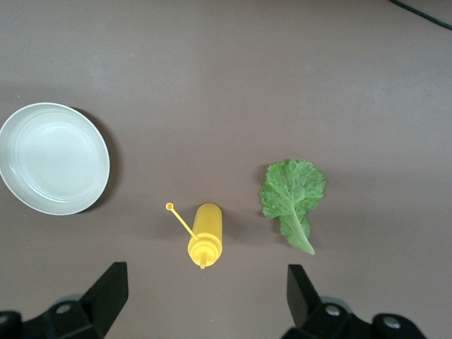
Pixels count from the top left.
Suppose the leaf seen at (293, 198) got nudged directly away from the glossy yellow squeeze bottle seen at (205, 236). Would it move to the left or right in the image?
Right.
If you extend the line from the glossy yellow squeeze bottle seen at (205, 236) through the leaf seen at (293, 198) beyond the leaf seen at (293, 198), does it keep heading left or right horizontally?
Right.
